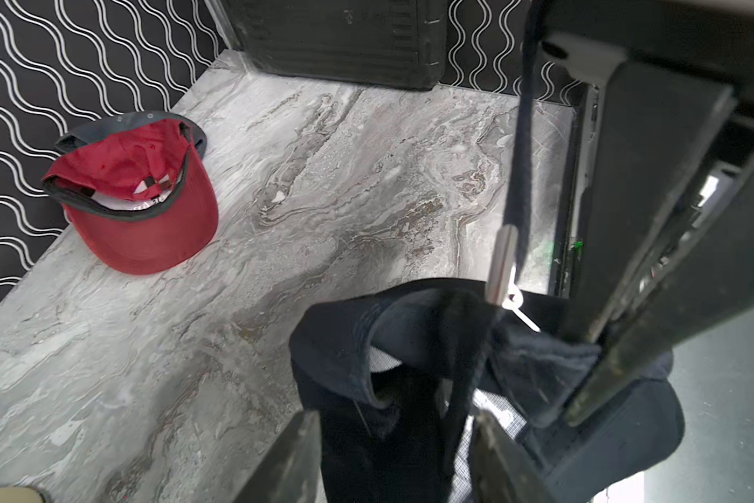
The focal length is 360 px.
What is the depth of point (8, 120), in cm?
49.3
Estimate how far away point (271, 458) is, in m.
0.08
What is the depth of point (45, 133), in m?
0.53
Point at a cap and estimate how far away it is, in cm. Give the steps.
Location: (131, 186)
Edges: (113, 133), (152, 273)
Span in pixels = √((152 - 113)² + (273 - 133)²) = 145 px
True span ≈ 21.6 cm
Distance = focal length · true span / span in pixels = 360 · 21.6 / 145 = 53.6 cm
